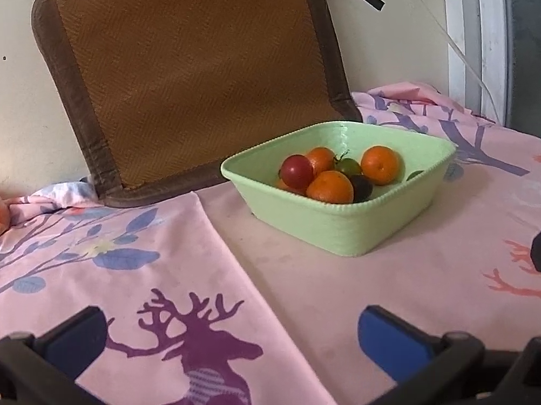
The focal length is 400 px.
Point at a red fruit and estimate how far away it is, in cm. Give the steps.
Location: (298, 173)
Endpoints: (285, 160), (309, 184)
Span in the image = sqrt((309 - 285)^2 + (184 - 160)^2) = 34 px
Actual span: about 2.9 cm
Depth = focal length * actual span / span in the image = 400 * 2.9 / 34 = 34.1 cm
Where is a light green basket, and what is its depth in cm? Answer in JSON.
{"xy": [343, 228], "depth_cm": 27.3}
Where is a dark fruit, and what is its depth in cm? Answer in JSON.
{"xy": [361, 183], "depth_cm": 35.4}
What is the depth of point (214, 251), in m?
0.332
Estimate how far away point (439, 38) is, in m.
0.605
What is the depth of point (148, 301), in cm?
28.9
